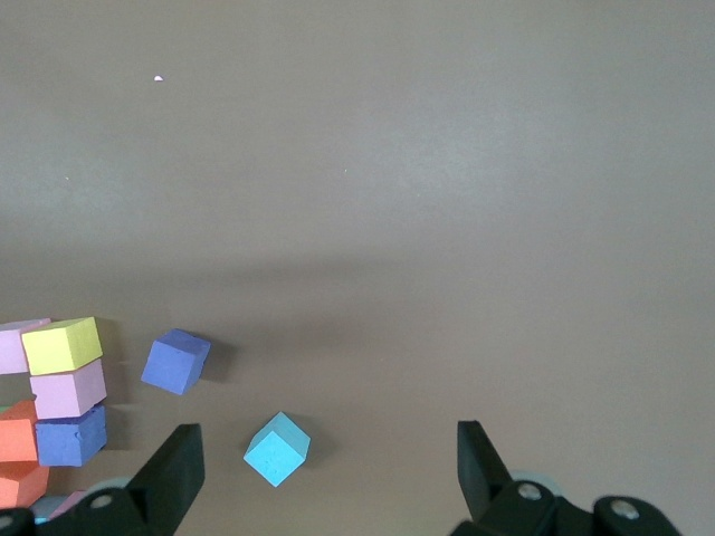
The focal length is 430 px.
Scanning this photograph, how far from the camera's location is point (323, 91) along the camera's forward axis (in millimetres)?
561

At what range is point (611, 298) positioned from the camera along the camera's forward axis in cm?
58.9

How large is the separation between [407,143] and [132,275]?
1.388ft

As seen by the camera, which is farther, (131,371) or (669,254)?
(131,371)

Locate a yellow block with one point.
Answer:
(64,344)

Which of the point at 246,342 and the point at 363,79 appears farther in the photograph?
the point at 246,342

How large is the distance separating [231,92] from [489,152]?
348 millimetres

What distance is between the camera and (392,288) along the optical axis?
1.960 feet

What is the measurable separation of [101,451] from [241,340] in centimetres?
28.8

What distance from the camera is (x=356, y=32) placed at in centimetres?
54.9

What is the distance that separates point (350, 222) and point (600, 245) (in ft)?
1.110

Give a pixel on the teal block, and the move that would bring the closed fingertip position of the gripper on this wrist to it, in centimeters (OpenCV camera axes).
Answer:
(277,449), offset (-9.9, 18.1, 41.3)

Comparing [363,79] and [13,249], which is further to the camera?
[13,249]

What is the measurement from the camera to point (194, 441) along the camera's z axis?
0.146m

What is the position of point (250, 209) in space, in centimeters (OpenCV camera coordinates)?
(-14.8, -8.2, 58.8)

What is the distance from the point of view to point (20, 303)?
0.619 meters

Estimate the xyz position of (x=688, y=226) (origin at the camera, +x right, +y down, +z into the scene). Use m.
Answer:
(0.438, -0.058, 0.570)

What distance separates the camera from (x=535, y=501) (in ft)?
0.328

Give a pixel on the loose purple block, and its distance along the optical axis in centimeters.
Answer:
[174,363], 56.1 centimeters

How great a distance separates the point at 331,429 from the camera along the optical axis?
0.632 meters
